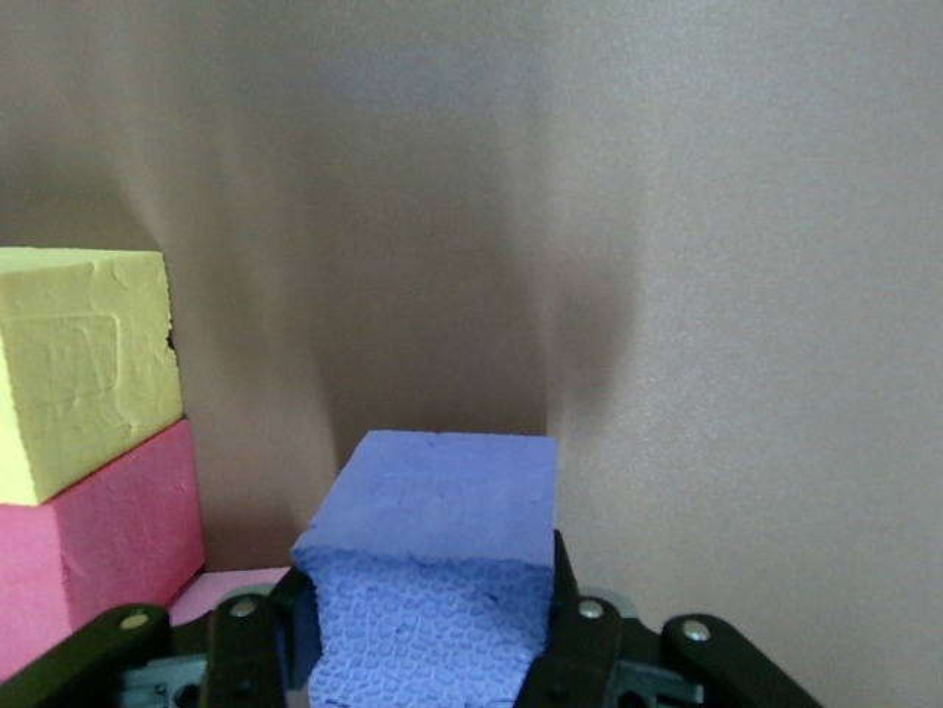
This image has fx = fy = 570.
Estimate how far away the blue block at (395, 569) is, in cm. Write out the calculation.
Actual size ~ 5.5 cm
Opposite edges: (300, 568), (551, 573)
Size in pixels = sqrt((551 - 300)**2 + (573 - 568)**2) = 251 px
Distance = focal length * actual size / size in pixels = 570 * 5.5 / 251 = 12.5 cm
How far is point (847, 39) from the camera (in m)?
0.144
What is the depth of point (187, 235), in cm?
18.2
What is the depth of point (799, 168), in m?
0.154
